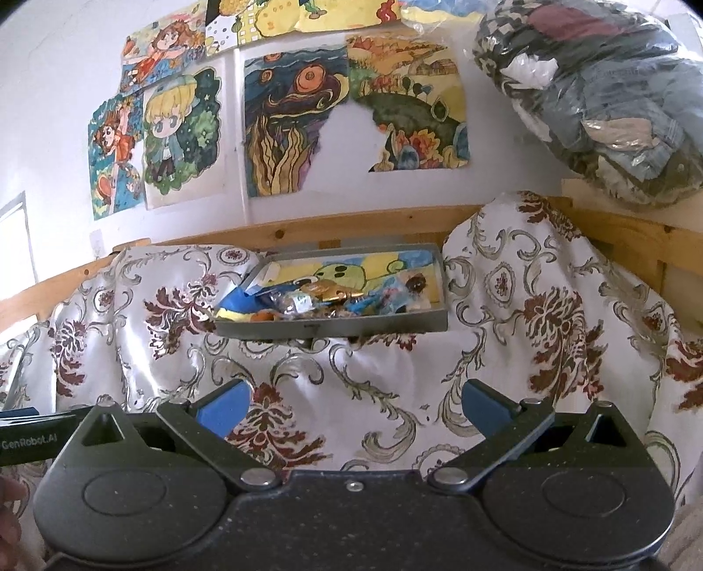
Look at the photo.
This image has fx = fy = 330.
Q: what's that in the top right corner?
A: it's a big clear plastic bag stuffed with what looks like clothes or fabric.
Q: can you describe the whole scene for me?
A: it's an indoor room with a white wall covered in bright paintings and a wooden rail running along below them. a pale fabric with dark red flowers and scrolling leaves is spread out in front, with a shallow tray full of bits and pieces on it. the two jaws of a black gripper reach in from the bottom.
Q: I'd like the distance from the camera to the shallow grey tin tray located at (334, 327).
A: 17.8 inches
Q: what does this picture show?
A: a black gripper with blue pads points toward a grey tray of assorted small items on a floral patterned cloth, with colourful paintings on the wall behind.
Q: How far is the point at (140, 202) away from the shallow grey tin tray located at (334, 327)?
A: 28.4 inches
